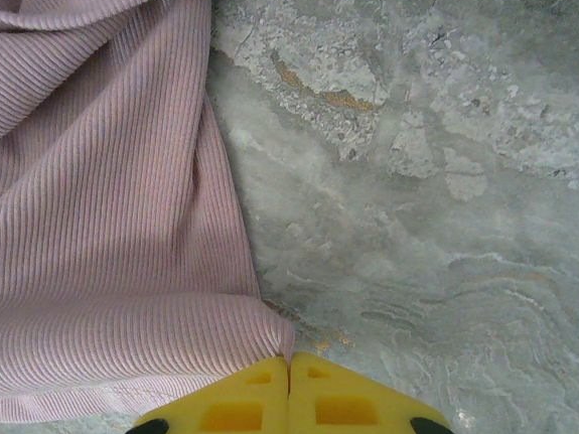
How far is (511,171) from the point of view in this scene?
11.6cm

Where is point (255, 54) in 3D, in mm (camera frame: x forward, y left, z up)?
(131, 11, 54)

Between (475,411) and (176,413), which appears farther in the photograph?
(475,411)

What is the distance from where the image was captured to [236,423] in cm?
7.1

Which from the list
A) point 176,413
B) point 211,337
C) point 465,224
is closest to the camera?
point 176,413

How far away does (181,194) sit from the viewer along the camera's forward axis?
0.419 feet

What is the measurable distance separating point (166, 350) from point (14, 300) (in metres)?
0.054

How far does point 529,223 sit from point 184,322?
0.102m

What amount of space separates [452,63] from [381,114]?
2.5 cm

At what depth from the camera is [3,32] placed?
0.110 meters

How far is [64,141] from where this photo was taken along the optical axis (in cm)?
11.6

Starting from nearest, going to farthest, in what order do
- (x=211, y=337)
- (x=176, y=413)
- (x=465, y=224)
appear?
(x=176, y=413)
(x=211, y=337)
(x=465, y=224)

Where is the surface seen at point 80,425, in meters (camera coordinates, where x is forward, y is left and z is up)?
(0.155, 0.085, -0.085)

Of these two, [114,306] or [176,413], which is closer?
[176,413]

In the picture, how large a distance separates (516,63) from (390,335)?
0.293 ft

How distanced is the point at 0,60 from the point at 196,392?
0.347ft

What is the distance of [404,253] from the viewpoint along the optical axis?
124 mm

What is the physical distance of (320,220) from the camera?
0.129 meters

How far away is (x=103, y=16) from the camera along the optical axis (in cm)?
11.1

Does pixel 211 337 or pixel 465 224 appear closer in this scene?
pixel 211 337

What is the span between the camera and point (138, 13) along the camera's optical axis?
12.1cm

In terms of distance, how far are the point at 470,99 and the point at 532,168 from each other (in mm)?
27

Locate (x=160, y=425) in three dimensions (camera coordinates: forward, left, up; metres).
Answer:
(0.061, 0.021, -0.033)
